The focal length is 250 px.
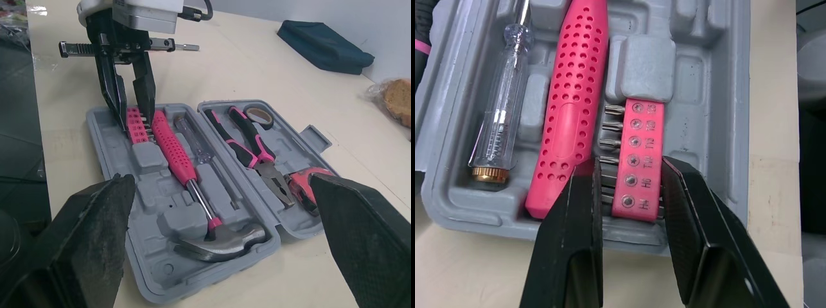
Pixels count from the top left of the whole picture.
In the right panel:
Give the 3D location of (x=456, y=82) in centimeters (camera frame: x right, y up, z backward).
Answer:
(-6.4, 2.7, -9.7)

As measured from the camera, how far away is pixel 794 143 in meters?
0.13

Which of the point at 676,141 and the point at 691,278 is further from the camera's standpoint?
the point at 676,141

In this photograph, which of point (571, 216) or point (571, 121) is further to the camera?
point (571, 121)

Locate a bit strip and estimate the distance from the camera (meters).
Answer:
[641, 144], 0.100 meters

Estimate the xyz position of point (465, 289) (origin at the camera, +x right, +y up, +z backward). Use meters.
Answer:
(-0.070, -0.061, -0.112)

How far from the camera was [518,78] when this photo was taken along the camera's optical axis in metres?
0.11

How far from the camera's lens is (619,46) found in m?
0.12

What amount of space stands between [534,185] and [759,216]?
0.11m

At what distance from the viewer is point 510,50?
111mm

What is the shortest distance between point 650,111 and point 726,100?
0.03 m

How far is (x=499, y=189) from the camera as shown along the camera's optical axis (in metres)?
0.10

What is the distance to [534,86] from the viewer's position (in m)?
0.11

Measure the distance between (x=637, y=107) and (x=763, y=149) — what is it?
0.237ft

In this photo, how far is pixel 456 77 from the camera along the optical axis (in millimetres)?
97

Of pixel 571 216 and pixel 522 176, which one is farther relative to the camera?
pixel 522 176

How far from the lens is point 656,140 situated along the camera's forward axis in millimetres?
100

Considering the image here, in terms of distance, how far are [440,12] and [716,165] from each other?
135 mm
